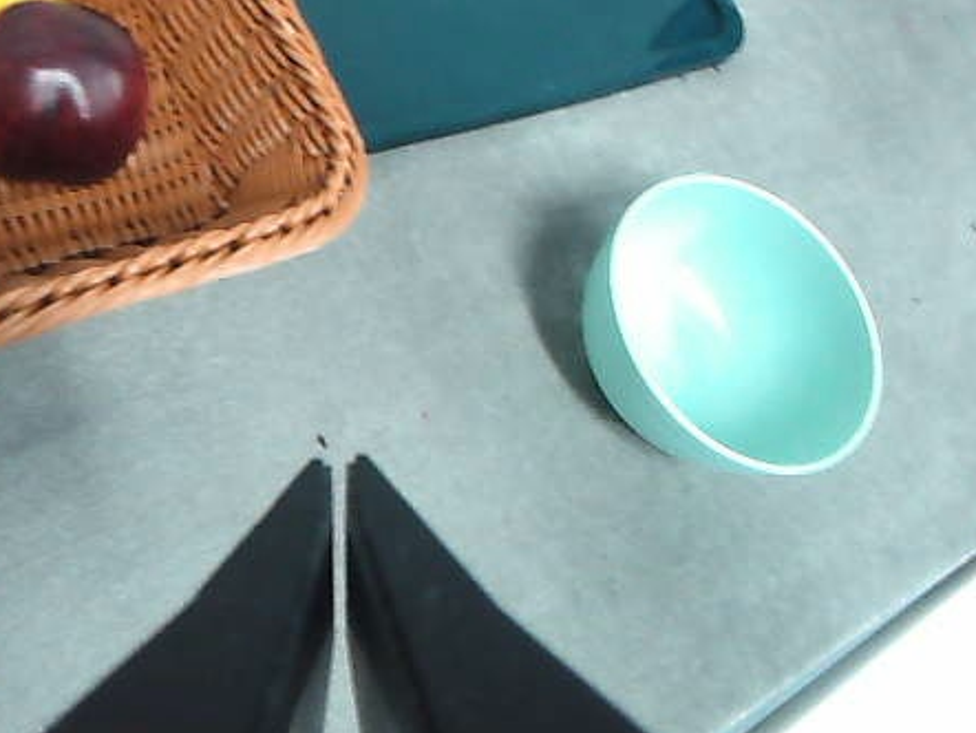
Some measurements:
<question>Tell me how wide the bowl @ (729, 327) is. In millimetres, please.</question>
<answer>roughly 120 millimetres</answer>
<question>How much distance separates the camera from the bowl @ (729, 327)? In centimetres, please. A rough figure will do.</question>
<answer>I'd estimate 45 centimetres.</answer>
